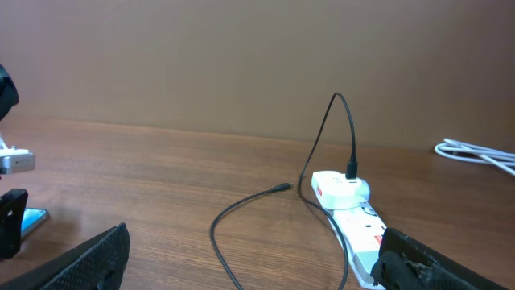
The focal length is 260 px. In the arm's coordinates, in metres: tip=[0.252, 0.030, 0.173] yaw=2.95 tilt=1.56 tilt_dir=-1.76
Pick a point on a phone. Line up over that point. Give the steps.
Phone: at (36, 216)
Going straight down, the gripper lands: below the picture
Offset right in the picture ≈ -0.294 m
Offset up in the picture ≈ 0.203 m
Picture right, in the arm's axes = (cos(yaw), sin(yaw)) = (cos(2.95), sin(2.95)) = (-0.982, 0.190)
Picture up, in the arm's axes = (-sin(yaw), cos(yaw)) = (-0.190, -0.982)
Move = offset right × picture right + offset up × picture up = -0.294 × (-0.982, 0.190) + 0.203 × (-0.190, -0.982) = (0.250, -0.255) m
New position = tip + move = (0.252, 0.030) + (0.250, -0.255) = (0.502, -0.225) m
Length of the move = √(0.250² + (-0.255)²) = 0.357 m
Lined up before moving (within 0.02 m)? 0.357 ≥ 0.02, so no
